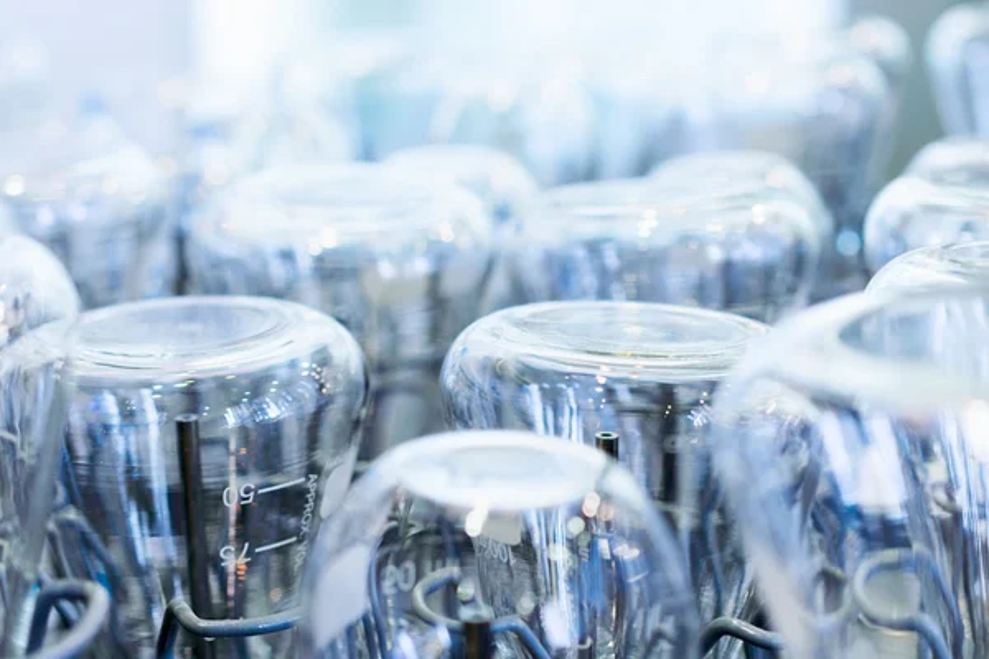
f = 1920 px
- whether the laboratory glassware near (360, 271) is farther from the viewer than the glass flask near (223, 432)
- Yes
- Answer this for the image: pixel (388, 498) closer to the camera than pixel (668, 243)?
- Yes
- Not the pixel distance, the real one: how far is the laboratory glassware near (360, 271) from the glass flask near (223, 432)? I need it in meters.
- approx 0.091 m
